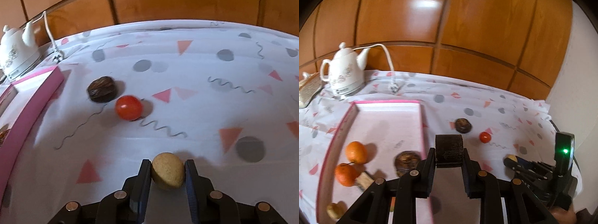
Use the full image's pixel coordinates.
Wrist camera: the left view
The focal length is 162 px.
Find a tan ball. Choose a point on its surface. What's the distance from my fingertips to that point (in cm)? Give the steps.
Where the fingertips would meet: pixel (168, 165), depth ≈ 12.9 cm
Tan ball: pixel (167, 170), depth ≈ 10.8 cm
Forward = object depth - fingertip depth = 10.8 - 12.9 = -2.1 cm
Right of the fingertips ≈ -0.1 cm
Down from the fingertips ≈ -0.2 cm
Distance = sqrt(forward^2 + right^2 + down^2) = sqrt((-2.1)^2 + (-0.1)^2 + (-0.2)^2) = 2.1 cm
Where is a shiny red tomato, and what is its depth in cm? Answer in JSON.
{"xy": [129, 107], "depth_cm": 16.4}
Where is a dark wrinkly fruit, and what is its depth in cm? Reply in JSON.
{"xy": [102, 92], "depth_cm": 18.9}
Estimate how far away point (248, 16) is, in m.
0.303
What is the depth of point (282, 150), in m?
0.129
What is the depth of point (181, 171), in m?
0.111
